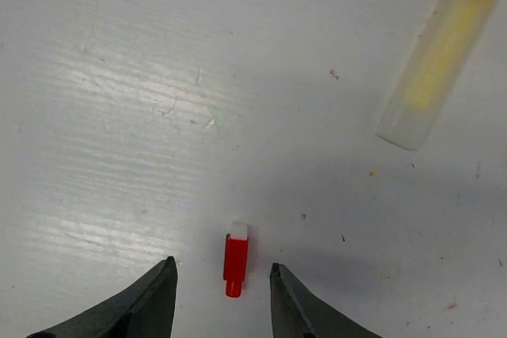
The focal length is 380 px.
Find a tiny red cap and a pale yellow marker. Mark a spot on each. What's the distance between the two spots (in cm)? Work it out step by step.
Tiny red cap: at (236, 247), depth: about 20.5 cm
Pale yellow marker: at (453, 27), depth: about 18.6 cm
Difference in the image plane: about 15.3 cm
Depth difference = 20.5 - 18.6 = 1.9 cm
Total distance = sqrt(difference in the image plane^2 + depth difference^2) = sqrt(15.3^2 + 1.9^2) = 15.4 cm
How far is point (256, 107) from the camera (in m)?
0.202
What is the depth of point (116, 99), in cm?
20.1
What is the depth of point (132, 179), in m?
0.210
